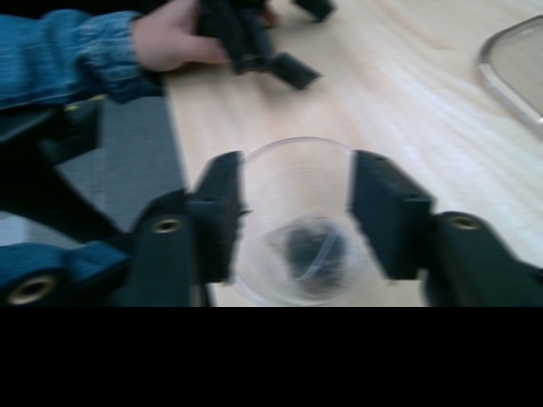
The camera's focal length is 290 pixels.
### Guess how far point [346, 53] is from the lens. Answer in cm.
about 27.5 cm

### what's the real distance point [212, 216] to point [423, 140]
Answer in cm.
about 19.2 cm

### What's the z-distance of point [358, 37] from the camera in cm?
about 28.1 cm

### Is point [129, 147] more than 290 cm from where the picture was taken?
no

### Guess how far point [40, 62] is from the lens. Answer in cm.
about 27.2 cm

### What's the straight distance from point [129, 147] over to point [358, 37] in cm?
about 113.4 cm

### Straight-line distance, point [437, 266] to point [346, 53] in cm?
about 24.4 cm

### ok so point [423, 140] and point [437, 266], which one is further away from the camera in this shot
point [423, 140]

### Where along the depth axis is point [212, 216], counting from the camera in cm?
about 7.0 cm

